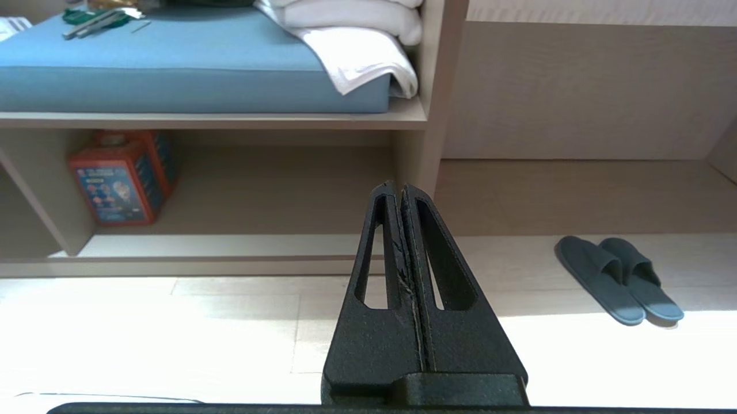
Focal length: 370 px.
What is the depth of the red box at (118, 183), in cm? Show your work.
True size ≈ 20.1 cm
Edges: (102, 146), (136, 224)
Size in pixels = sqrt((136 - 102)^2 + (224 - 146)^2) = 85 px
Depth = focal length * true size / size in pixels = 370 * 20.1 / 85 = 87.5 cm
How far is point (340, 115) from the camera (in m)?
0.677
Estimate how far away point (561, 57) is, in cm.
112.6
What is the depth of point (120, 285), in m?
0.881
